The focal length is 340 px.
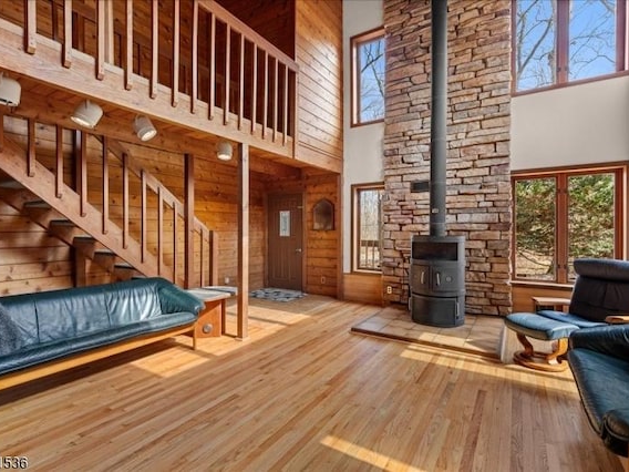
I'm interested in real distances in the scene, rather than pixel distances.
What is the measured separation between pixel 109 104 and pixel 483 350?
3.99m

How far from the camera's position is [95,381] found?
2.81 m

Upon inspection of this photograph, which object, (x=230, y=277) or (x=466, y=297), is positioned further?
(x=230, y=277)

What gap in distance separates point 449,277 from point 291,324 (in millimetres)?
2071

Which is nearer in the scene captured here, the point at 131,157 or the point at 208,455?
the point at 208,455

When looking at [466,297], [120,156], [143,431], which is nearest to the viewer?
[143,431]

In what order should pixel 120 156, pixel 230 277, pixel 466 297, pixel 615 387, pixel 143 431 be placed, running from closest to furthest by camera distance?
pixel 615 387 < pixel 143 431 < pixel 120 156 < pixel 466 297 < pixel 230 277

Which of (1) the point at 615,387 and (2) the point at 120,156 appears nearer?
(1) the point at 615,387

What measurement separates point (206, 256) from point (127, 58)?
338cm

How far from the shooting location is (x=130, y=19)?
8.44ft

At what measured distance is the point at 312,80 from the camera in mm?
5084

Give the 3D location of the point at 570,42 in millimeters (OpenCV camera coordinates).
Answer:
(3253, -2449, 4212)

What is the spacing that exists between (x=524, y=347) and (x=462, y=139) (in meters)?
2.96

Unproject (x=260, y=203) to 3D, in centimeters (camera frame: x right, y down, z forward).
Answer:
(-110, -67, 701)

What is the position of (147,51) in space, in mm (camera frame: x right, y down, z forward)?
(-2588, -2870, 5333)

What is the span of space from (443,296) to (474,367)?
1.17 meters

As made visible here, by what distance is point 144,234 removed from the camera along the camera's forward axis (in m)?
3.92

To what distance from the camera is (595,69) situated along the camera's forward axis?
13.3 feet

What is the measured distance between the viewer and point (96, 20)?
2456mm

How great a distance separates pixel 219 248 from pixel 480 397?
4.79m

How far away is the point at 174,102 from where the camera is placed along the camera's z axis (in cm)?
296

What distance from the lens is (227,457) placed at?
1888 mm

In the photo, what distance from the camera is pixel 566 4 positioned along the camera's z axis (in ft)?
13.9
